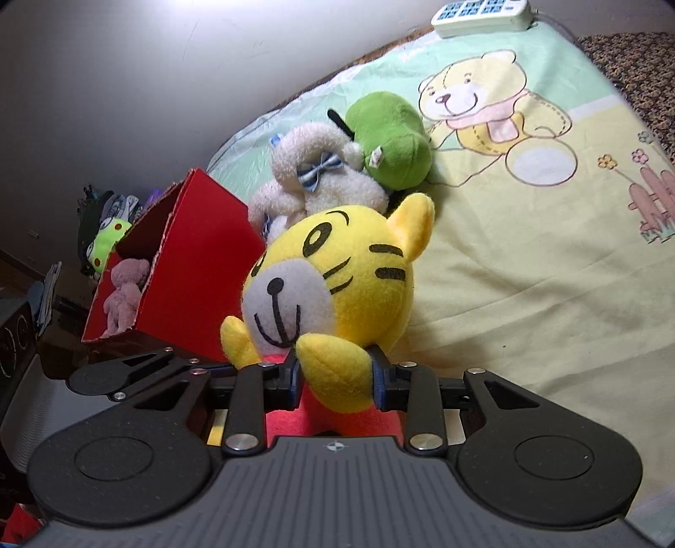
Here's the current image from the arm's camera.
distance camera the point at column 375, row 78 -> Somewhere near 44.1 cm.
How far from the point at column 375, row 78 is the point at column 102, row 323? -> Looks like 61.1 cm.
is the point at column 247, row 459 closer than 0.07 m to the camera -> yep
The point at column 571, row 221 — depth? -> 18.7 cm or so.
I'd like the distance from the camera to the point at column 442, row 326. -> Depth: 22.0 cm.
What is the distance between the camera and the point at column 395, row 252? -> Roughly 13.9 cm from the viewpoint.
